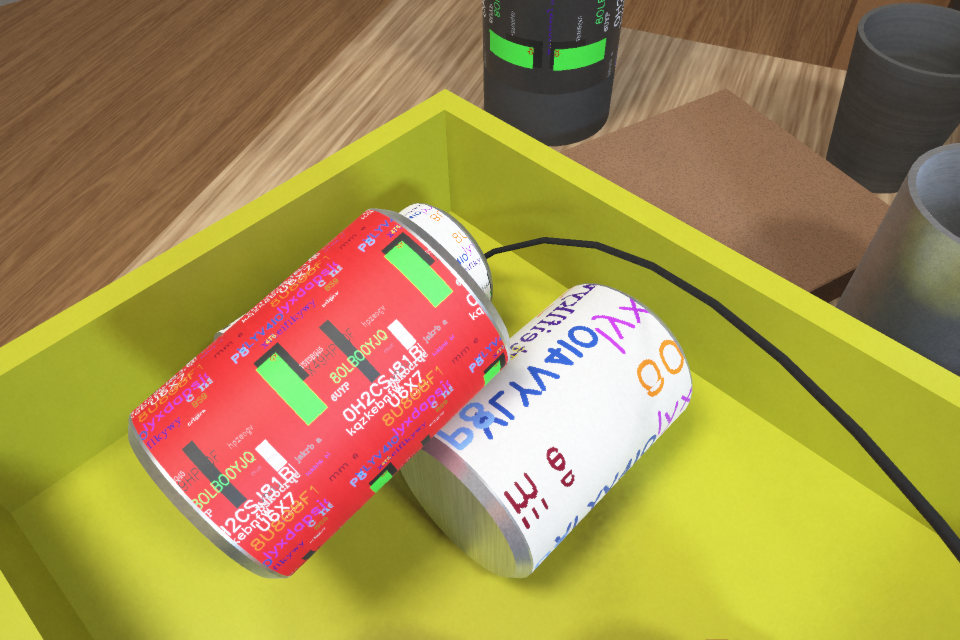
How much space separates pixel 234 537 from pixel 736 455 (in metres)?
0.229

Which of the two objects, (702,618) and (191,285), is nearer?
(702,618)

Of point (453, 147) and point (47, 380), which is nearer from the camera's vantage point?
point (47, 380)

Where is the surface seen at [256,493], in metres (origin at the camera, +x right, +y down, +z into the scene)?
(-0.064, 0.050, 0.213)

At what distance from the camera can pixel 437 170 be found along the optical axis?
1.378 feet

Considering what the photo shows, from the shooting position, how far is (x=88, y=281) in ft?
5.360

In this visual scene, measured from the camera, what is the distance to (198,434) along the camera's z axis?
0.213m

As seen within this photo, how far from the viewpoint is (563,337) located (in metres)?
0.294

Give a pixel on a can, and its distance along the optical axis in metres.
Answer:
(320, 393), 0.219 metres

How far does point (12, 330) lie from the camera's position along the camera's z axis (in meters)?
1.547

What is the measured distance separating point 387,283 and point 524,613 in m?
0.154

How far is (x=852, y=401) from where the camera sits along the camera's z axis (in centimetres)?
30.8

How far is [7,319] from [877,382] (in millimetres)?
1720

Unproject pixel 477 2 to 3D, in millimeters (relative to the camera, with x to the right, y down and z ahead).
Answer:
(-2, -265, 620)

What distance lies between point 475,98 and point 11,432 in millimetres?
359

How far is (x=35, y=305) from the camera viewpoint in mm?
1591

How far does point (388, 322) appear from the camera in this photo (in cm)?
22.5

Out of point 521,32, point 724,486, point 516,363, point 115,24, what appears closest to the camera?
point 516,363
